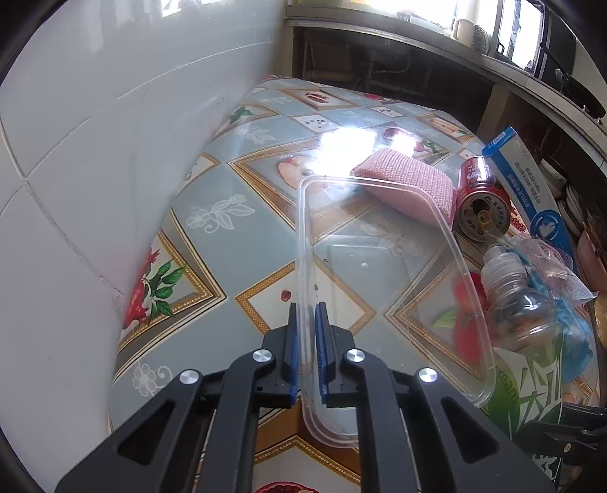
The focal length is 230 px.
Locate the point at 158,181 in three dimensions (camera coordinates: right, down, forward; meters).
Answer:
(-0.153, -0.079, 0.204)

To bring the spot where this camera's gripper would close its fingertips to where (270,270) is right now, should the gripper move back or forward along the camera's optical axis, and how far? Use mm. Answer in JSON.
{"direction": "forward", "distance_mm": 33}

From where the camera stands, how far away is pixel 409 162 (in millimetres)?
216

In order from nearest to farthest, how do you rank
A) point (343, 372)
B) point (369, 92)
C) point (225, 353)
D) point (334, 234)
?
1. point (343, 372)
2. point (225, 353)
3. point (334, 234)
4. point (369, 92)

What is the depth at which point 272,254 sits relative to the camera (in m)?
0.171

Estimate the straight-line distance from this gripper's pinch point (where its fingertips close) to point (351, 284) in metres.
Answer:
0.052

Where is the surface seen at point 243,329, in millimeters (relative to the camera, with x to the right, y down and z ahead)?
(-37, 46, 138)

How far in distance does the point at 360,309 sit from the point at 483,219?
0.509 ft

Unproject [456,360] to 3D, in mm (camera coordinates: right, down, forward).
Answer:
(112, 77, 131)

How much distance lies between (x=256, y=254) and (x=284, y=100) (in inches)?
13.39

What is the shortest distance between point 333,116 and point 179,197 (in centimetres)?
28.6

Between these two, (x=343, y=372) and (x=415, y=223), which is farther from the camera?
(x=415, y=223)

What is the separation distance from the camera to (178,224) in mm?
183

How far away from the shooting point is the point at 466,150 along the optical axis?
337mm

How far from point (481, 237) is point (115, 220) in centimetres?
34.1

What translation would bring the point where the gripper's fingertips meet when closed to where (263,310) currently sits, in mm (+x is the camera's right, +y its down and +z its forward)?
(-25, 1, 16)

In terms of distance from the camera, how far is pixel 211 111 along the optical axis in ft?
0.949

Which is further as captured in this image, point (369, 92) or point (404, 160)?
point (369, 92)

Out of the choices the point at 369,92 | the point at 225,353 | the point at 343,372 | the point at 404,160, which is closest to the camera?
the point at 343,372

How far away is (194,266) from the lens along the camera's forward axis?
6.27 inches

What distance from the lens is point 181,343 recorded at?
0.127 m

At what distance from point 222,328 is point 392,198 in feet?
0.586

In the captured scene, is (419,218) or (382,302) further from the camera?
(419,218)

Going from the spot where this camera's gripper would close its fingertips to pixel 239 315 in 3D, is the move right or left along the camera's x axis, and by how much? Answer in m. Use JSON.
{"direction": "left", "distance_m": 0.041}

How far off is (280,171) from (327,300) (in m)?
0.145

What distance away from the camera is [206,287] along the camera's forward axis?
151mm

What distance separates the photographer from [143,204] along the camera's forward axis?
0.185m
